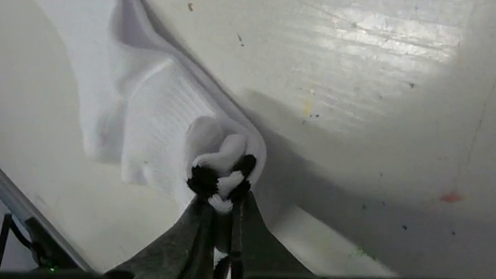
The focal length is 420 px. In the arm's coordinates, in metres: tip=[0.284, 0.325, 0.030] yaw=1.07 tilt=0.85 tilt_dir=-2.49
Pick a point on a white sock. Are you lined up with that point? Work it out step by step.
White sock: pixel (158, 117)
Where the gripper would land, going straight down: (261, 178)
Offset right in the image ≈ -0.048 m
Offset up in the image ≈ 0.011 m
Image right, in the arm's axes = (cos(yaw), sin(yaw)) = (cos(1.07), sin(1.07)) = (0.480, 0.877)
Image up, in the arm's axes = (-sin(yaw), cos(yaw)) = (-0.877, 0.480)
Move = offset right × image right + offset up × image up = -0.048 × (0.480, 0.877) + 0.011 × (-0.877, 0.480) = (-0.033, -0.037) m
New position = tip + move = (0.284, 0.325) + (-0.033, -0.037) = (0.251, 0.288) m
Length of the move = √((-0.033)² + (-0.037)²) = 0.050 m
Lined up (within 0.02 m)? 0.050 ≥ 0.02, so no
